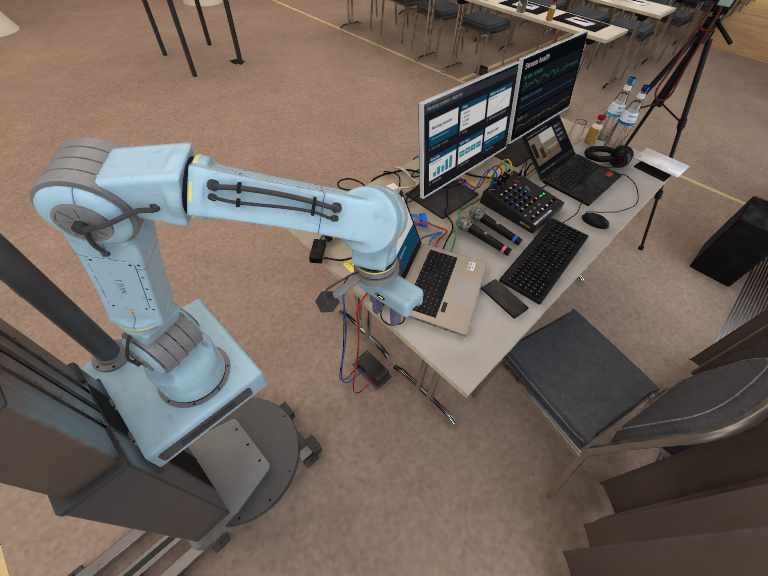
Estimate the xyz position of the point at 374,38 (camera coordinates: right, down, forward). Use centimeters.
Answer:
(-12.5, -329.6, 477.0)

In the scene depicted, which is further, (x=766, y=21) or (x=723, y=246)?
(x=766, y=21)

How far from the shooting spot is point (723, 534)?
761 millimetres

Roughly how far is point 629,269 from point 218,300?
2.55 metres

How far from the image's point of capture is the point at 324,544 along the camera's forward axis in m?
1.37

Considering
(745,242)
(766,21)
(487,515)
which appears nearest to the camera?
(487,515)

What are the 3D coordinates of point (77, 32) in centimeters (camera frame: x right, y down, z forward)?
(-377.0, -314.3, 444.2)

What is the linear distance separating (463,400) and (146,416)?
132.9 cm

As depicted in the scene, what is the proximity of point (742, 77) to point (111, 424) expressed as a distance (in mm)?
6898

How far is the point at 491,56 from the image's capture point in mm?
4555

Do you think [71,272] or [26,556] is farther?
[71,272]

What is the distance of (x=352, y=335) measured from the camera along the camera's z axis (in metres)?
1.94

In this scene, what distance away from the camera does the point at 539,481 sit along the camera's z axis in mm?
1535

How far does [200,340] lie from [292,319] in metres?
1.22

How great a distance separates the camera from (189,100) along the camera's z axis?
348.9cm

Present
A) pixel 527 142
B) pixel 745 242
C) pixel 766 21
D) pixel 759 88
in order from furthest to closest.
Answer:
pixel 766 21, pixel 759 88, pixel 745 242, pixel 527 142

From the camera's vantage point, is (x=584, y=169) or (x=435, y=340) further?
(x=584, y=169)

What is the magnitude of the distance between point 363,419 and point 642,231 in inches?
93.33

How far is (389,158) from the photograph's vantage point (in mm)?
3017

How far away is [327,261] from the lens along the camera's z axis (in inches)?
49.96

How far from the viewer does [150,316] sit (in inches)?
23.94

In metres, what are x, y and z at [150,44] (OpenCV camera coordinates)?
(-2.786, -2.905, 4.308)

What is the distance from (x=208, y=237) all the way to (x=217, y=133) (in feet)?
4.34
